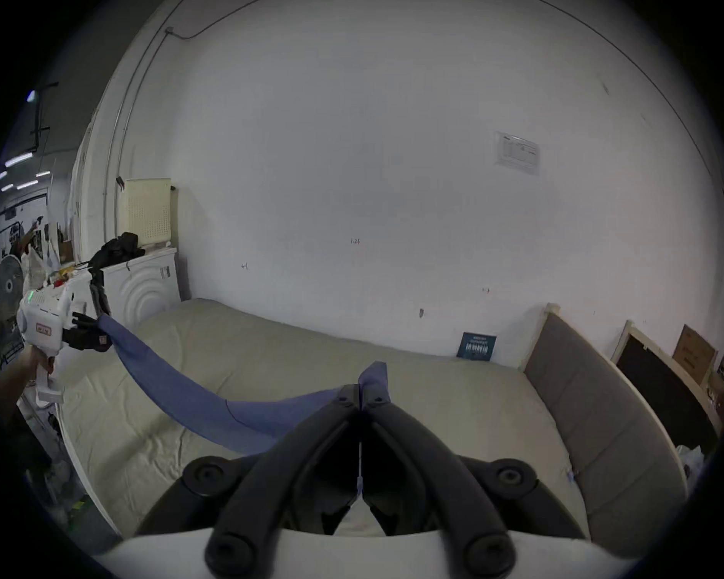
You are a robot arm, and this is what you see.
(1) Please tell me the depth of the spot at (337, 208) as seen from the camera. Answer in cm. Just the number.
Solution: 91.0
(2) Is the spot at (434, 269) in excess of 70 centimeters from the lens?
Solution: Yes
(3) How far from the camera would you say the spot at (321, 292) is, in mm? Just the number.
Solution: 1041
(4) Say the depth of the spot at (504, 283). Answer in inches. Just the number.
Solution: 32.8
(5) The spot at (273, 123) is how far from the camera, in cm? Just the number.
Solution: 83.5
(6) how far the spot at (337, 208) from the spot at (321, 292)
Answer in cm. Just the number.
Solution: 39.8
